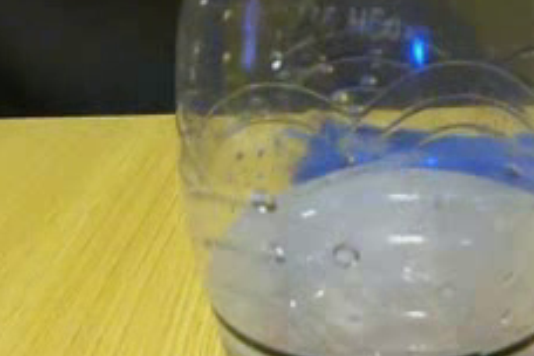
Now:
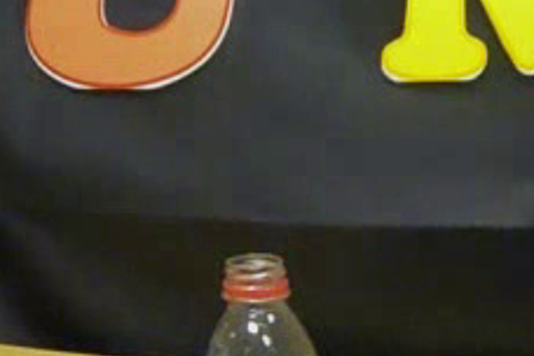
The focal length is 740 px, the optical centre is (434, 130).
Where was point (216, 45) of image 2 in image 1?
out of view
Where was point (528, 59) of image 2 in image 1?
out of view
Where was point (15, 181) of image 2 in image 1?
out of view
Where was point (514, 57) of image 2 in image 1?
out of view
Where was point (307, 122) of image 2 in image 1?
out of view
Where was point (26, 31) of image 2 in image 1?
out of view
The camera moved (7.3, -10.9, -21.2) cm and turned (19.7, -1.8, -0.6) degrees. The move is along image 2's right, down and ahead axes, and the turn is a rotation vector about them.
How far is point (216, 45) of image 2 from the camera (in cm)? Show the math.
In image 1: out of view, so can't triangulate
Depth: about 73.9 cm
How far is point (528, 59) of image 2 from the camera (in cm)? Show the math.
In image 1: out of view, so can't triangulate
Depth: about 72.0 cm
